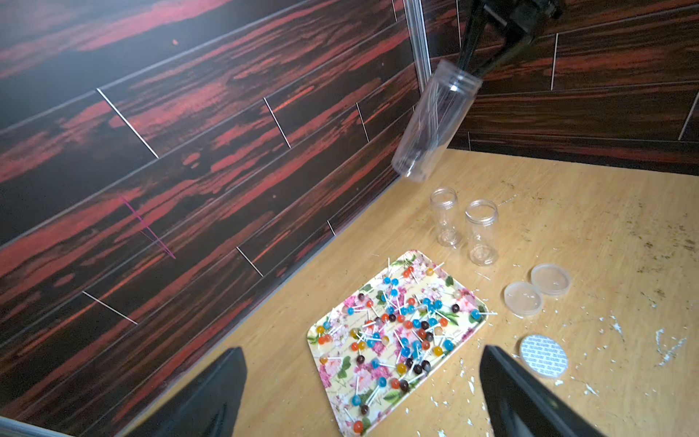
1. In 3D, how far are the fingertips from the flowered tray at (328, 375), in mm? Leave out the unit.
398
